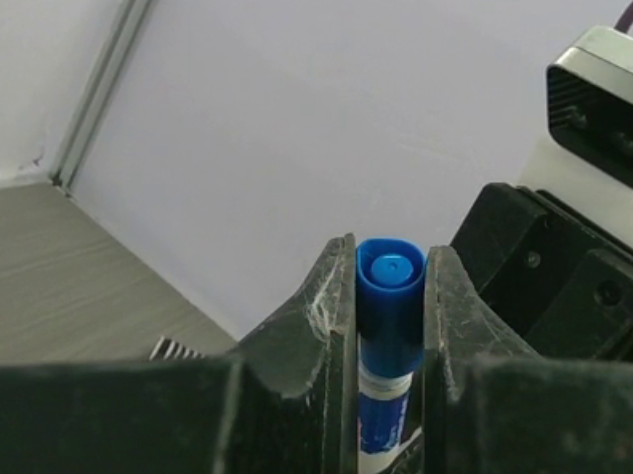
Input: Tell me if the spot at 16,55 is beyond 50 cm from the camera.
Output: yes
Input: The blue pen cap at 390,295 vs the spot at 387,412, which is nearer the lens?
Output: That's the blue pen cap at 390,295.
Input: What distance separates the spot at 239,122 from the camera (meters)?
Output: 0.858 m.
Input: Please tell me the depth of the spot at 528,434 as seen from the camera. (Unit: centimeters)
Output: I'd estimate 3.8 cm.
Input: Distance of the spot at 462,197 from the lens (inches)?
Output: About 29.2 in from the camera.
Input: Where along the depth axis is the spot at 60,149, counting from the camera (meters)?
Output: Close to 0.973 m.
